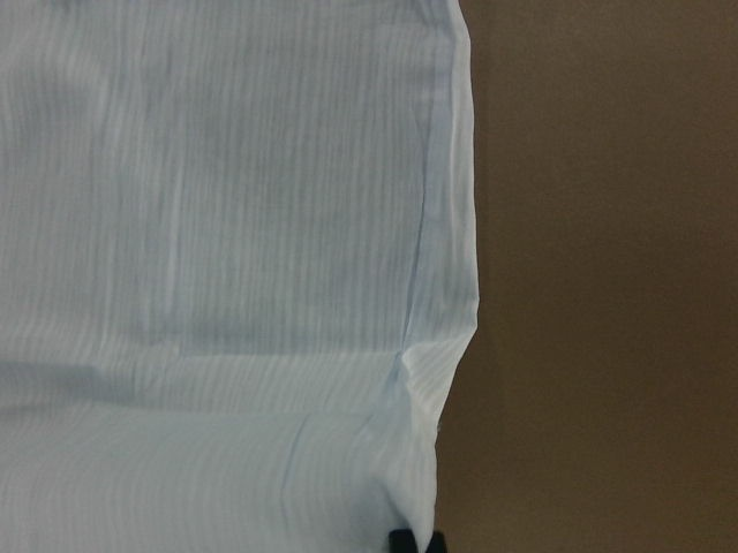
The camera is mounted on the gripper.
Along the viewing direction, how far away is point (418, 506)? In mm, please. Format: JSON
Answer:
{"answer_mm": 171}
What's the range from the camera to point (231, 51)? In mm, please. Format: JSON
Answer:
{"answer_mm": 261}
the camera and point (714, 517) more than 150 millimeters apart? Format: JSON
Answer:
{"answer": true}
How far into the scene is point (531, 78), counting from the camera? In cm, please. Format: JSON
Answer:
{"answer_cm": 24.4}
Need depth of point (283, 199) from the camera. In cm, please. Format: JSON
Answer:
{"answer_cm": 25.6}
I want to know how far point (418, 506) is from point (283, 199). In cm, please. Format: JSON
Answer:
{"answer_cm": 15.0}
